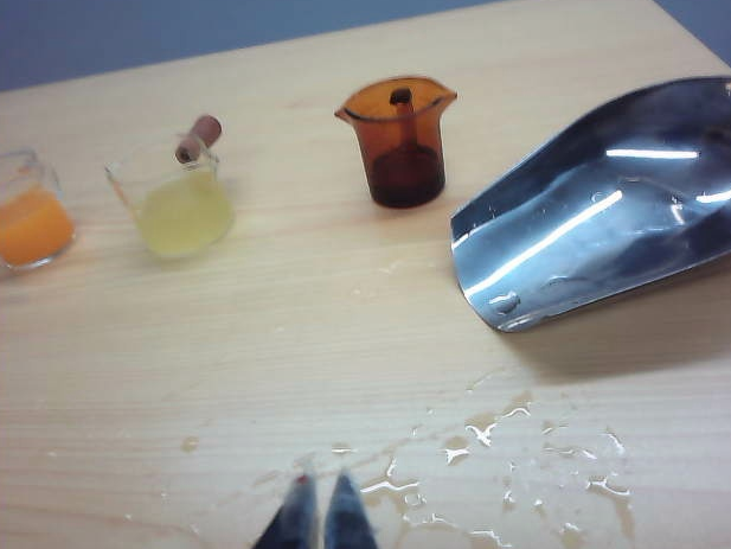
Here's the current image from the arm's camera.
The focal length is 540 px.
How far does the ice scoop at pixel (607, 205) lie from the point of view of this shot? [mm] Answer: 276 millimeters or so.
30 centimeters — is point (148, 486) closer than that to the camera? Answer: Yes
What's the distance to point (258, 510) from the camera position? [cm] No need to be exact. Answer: Somewhere near 21 centimeters.
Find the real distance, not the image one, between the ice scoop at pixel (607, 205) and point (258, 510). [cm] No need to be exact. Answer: Approximately 22 centimeters.
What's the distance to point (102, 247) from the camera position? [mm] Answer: It's roughly 372 millimeters from the lens.
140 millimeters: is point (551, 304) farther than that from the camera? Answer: Yes
